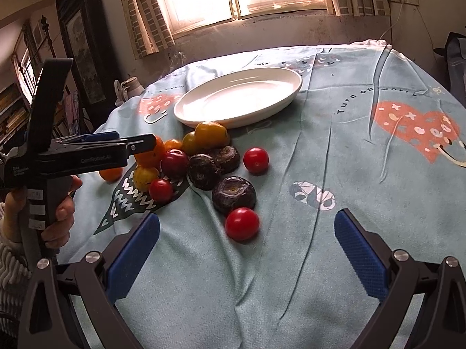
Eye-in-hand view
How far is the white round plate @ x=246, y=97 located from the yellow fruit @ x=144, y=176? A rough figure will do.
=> 257 mm.
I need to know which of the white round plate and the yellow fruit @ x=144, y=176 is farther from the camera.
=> The white round plate.
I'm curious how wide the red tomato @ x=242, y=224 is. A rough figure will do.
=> 30 mm.
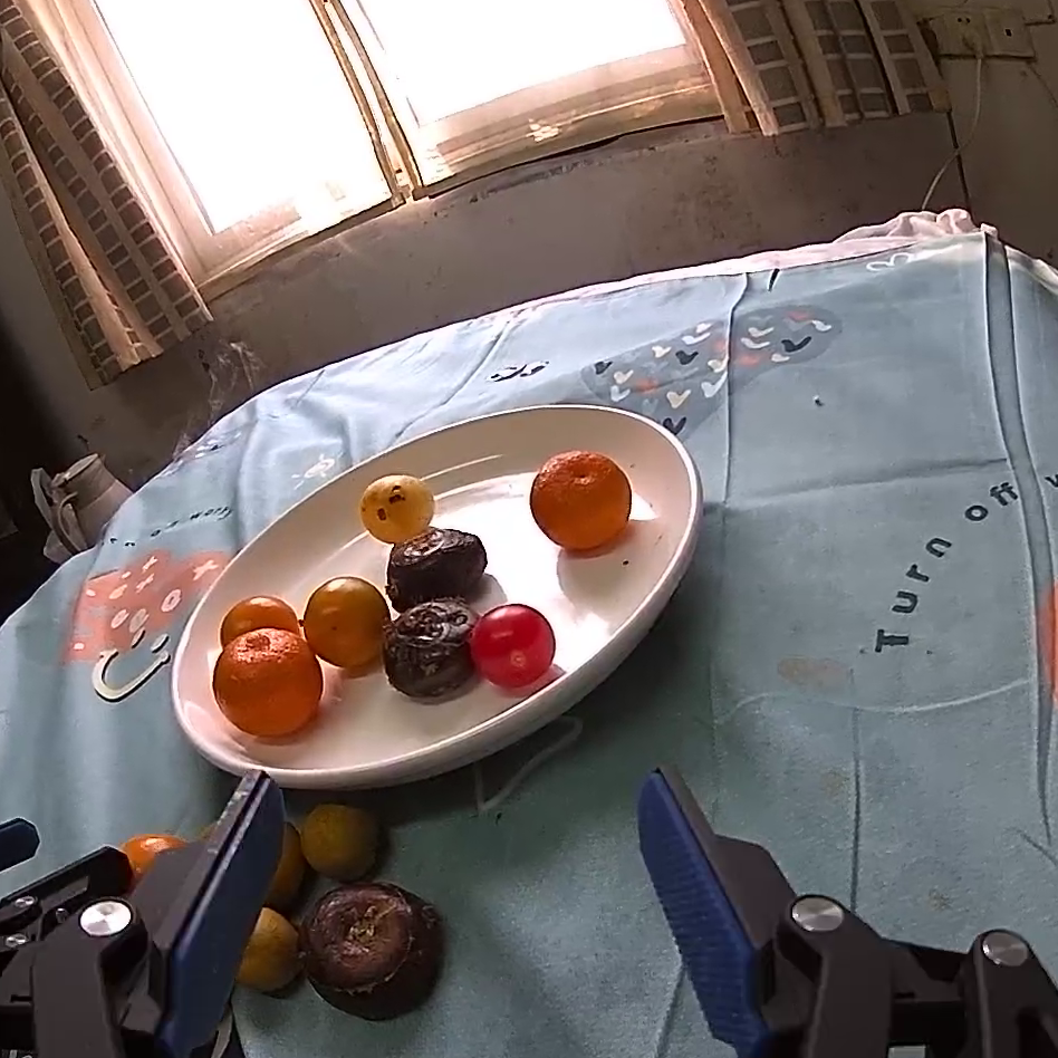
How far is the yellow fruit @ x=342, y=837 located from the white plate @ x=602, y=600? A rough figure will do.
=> 135 mm.
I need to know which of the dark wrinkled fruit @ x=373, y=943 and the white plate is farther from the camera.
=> The white plate.
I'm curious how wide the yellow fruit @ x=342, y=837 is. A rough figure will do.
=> 26 mm.
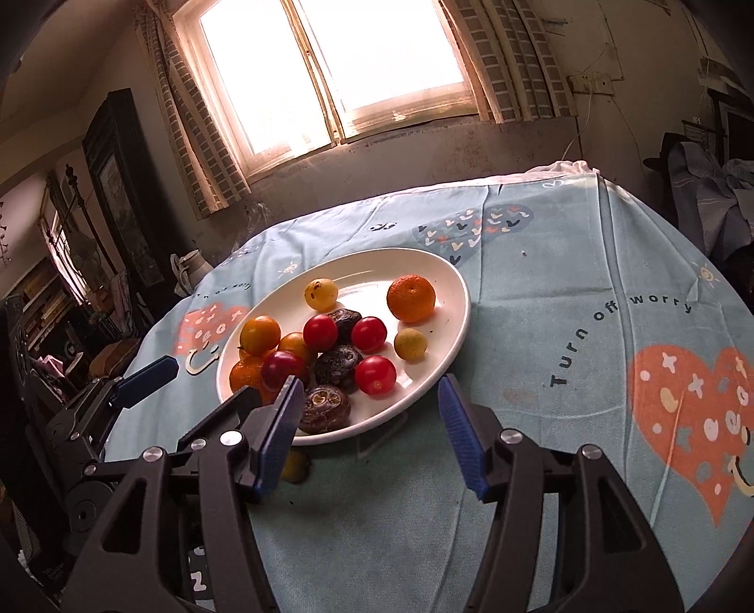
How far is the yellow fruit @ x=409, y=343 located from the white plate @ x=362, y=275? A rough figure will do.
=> 153 mm.
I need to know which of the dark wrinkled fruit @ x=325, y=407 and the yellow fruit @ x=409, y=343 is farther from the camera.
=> The yellow fruit.
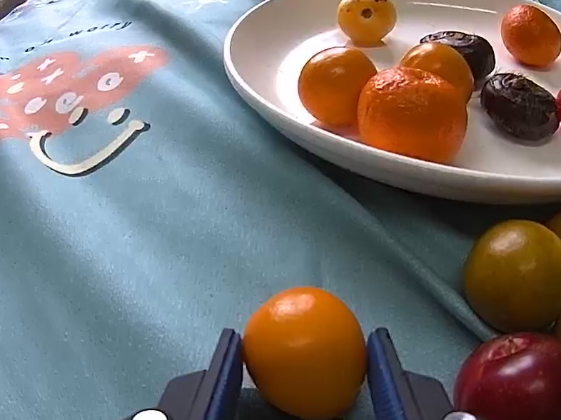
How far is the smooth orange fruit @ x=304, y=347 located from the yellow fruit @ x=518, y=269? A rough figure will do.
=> 69 mm.
